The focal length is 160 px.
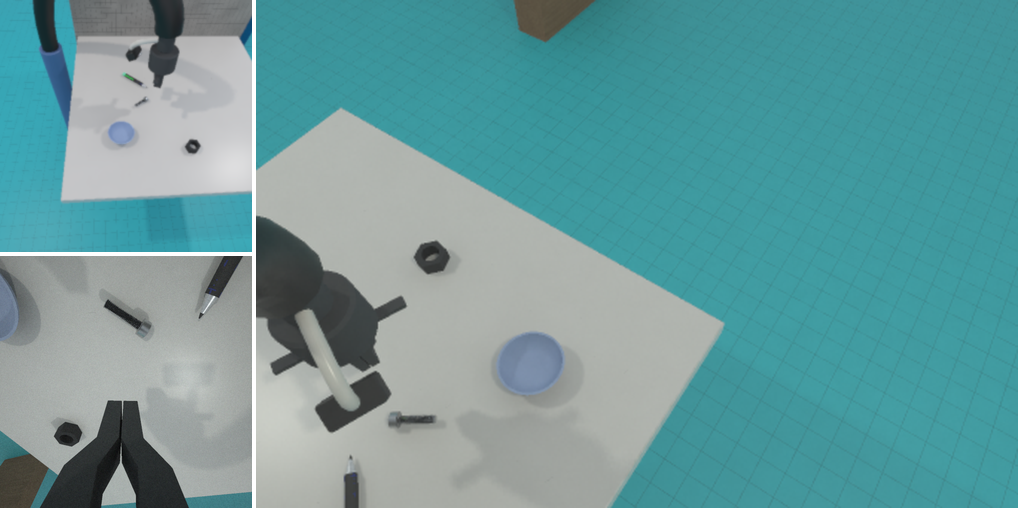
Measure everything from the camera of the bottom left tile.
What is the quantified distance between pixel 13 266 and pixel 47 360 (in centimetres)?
10.2

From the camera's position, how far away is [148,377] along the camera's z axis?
0.215m

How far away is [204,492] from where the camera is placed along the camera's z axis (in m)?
0.397

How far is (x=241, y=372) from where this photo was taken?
201mm

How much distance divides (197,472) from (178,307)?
351mm

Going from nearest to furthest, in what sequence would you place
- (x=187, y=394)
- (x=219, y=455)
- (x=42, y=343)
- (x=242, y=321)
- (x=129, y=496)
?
(x=242, y=321) < (x=42, y=343) < (x=187, y=394) < (x=219, y=455) < (x=129, y=496)

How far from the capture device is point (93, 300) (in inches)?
6.52

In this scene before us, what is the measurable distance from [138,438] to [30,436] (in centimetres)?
31.6

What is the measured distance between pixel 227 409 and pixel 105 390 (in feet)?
0.611

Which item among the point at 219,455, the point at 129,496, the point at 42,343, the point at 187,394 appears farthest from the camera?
the point at 129,496

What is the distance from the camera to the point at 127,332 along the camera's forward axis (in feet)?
0.596

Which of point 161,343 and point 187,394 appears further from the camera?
point 187,394

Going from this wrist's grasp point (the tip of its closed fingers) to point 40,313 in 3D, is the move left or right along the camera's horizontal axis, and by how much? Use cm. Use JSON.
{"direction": "left", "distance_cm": 9.4}

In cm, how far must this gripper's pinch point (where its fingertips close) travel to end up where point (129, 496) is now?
45.2

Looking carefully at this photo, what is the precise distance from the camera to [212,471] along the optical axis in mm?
340

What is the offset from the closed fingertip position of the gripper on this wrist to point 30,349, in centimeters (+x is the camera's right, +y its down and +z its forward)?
(-12.1, -6.4, 9.5)

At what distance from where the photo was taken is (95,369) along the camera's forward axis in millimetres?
214

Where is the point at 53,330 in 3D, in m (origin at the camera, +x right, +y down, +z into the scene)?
(-0.087, -0.062, 0.187)

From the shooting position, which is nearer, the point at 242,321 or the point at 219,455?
the point at 242,321

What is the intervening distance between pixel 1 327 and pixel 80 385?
113 millimetres

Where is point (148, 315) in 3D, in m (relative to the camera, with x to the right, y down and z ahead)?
(0.024, -0.072, 0.171)

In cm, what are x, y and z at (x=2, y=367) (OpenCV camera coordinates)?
(-17.5, -2.1, 22.2)

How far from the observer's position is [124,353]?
0.647 ft

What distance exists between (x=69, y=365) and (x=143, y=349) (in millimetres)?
101

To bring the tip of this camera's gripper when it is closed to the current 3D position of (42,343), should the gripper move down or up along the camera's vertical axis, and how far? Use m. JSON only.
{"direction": "up", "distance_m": 0.070}

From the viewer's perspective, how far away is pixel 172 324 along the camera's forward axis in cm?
17.4

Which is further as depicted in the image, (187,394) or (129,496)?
(129,496)
